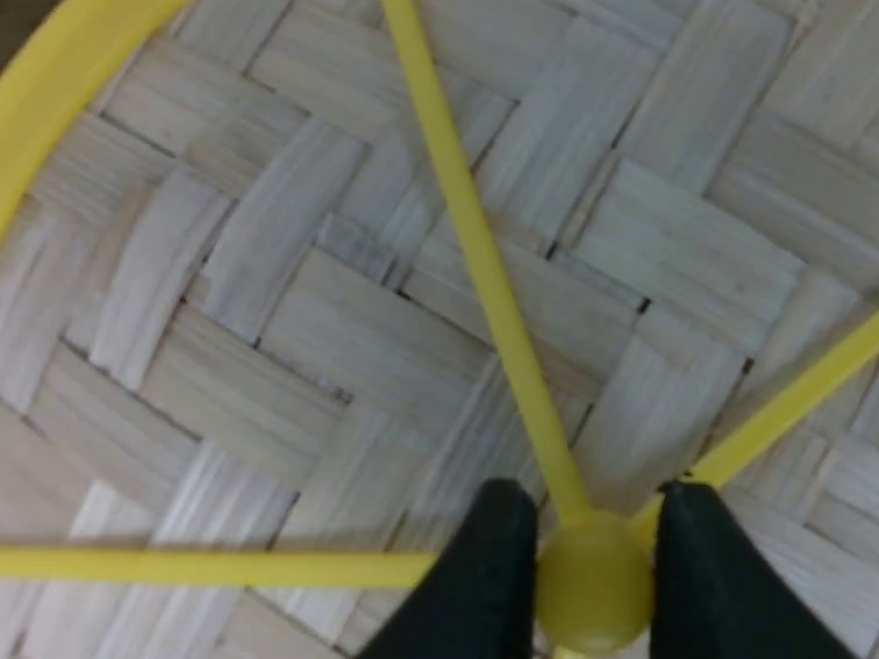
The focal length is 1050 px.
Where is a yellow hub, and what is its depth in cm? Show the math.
Location: (595, 587)
Edge pixels: (594, 515), (594, 654)
Apparent size = 654 − 515 = 139 px
Real size ≈ 1.5 cm
Distance = focal length × real size / apparent size = 1050 × 1.5 / 139 = 11.3 cm
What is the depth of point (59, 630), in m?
0.145
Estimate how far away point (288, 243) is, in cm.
15.2
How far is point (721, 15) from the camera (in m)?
0.154
